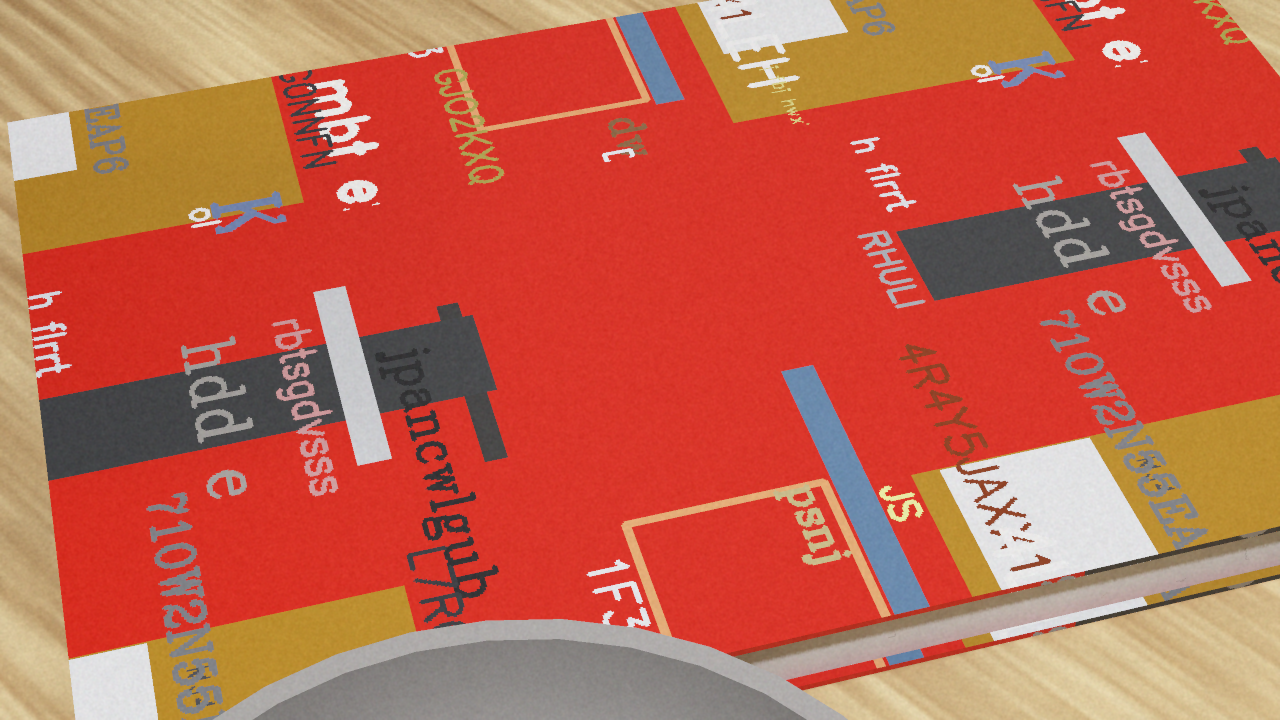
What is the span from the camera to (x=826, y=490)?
0.991 ft

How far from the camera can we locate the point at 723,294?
331 mm

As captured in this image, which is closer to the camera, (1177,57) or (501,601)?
(501,601)

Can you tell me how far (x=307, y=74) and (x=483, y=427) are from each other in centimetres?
9.0

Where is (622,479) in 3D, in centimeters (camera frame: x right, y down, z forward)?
(-0.2, 1.6, 30.4)

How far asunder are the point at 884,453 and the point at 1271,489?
5.2 centimetres

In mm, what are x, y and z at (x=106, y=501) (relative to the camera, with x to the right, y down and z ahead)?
(-73, 19, 303)

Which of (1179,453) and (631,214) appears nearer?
(1179,453)

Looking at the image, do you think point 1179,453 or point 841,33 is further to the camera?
point 841,33

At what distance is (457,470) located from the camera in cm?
30.6

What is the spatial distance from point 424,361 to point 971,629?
0.287ft

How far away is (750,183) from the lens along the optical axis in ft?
1.148

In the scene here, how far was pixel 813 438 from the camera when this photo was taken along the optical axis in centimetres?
30.9

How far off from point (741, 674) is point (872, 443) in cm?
6.4

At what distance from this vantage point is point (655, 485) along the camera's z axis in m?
0.303

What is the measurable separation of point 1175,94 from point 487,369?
0.416ft

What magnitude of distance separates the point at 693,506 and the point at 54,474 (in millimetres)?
88

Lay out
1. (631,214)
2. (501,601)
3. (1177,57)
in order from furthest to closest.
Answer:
(1177,57), (631,214), (501,601)

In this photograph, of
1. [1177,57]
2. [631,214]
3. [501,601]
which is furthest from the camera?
[1177,57]

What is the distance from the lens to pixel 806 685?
0.291 meters

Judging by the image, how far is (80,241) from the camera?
1.124ft

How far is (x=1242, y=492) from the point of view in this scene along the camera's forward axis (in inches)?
11.83

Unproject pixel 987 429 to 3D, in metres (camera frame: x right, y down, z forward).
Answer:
(0.048, 0.010, 0.310)
